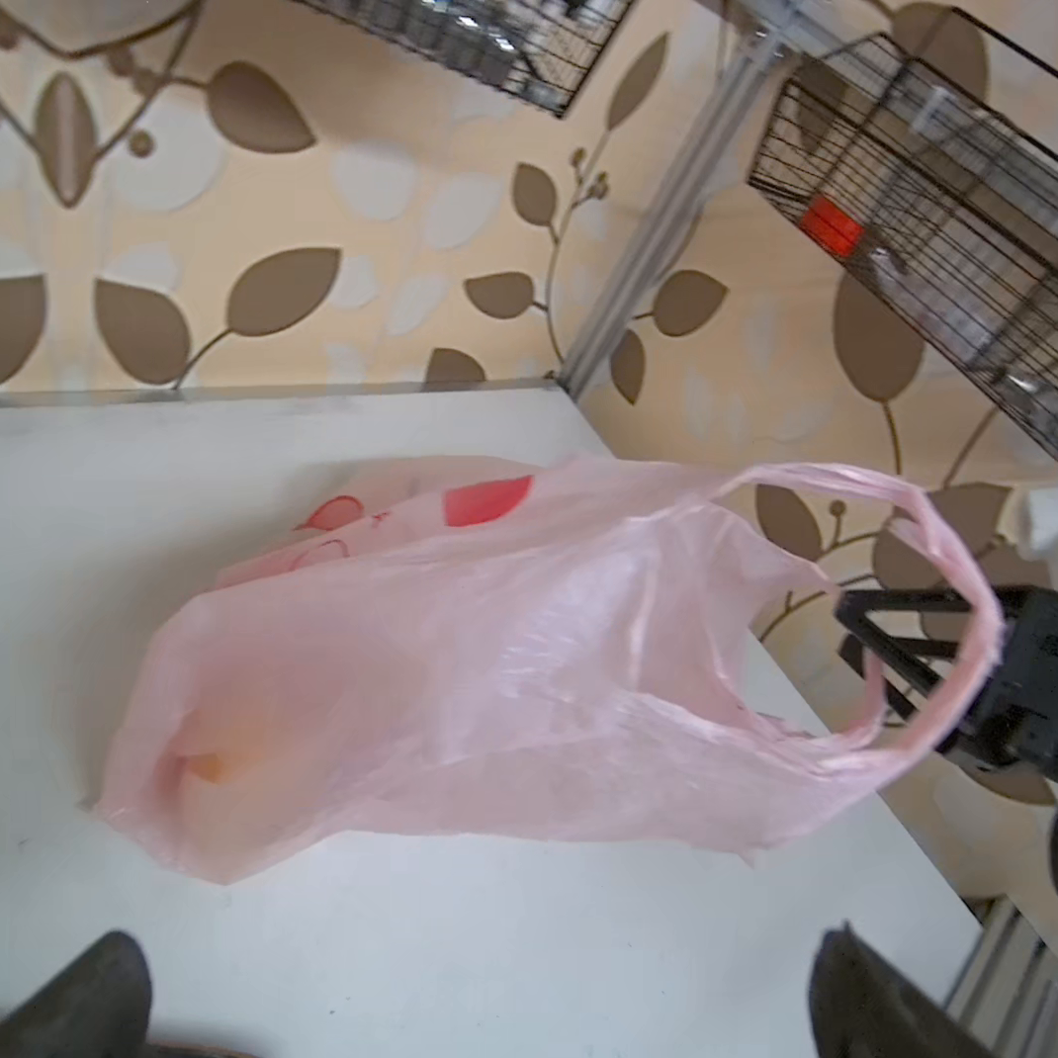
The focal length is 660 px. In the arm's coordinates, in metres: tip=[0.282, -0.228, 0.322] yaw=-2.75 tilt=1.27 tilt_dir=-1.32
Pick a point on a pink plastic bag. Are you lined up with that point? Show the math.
Pink plastic bag: pixel (475, 661)
Where the gripper would land, going straight down: below the picture
Offset right in the picture ≈ 0.035 m
Offset up in the picture ≈ 0.122 m
Picture right, in the arm's axes = (cos(yaw), sin(yaw)) = (cos(-2.75), sin(-2.75)) = (-0.924, -0.382)
Picture up, in the arm's axes = (-sin(yaw), cos(yaw)) = (0.382, -0.924)
Move = offset right × picture right + offset up × picture up = 0.035 × (-0.924, -0.382) + 0.122 × (0.382, -0.924) = (0.014, -0.126) m
New position = tip + move = (0.282, -0.228) + (0.014, -0.126) = (0.296, -0.354) m
Length of the move = √(0.014² + (-0.126)²) = 0.127 m
Lined up (within 0.02 m)? 0.127 ≥ 0.02, so no
